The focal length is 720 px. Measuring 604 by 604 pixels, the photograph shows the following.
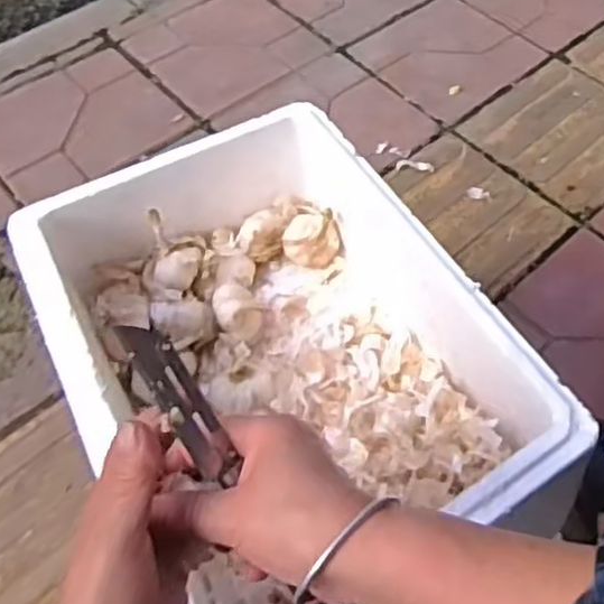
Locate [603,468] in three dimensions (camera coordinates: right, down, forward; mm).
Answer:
(371, 203, 877)

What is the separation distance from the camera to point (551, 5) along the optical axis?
137.9 centimetres

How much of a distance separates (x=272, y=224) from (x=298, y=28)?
79.3 cm

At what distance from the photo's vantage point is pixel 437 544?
347 mm

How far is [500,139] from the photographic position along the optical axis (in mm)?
1213

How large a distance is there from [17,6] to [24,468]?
1.061 m

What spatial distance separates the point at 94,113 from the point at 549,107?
0.819 m

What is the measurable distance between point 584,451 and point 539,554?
17.0 centimetres

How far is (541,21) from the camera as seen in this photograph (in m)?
1.362

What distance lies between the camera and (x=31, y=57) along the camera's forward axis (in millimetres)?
1446

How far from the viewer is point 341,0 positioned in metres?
1.461

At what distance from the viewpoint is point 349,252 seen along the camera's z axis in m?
0.780

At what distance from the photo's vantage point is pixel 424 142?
123.3cm

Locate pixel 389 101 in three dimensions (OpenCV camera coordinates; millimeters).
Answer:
(161, -373, 1299)

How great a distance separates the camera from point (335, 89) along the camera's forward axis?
4.345 feet

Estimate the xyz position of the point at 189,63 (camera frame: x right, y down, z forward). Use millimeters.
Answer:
(-208, -461, 1399)
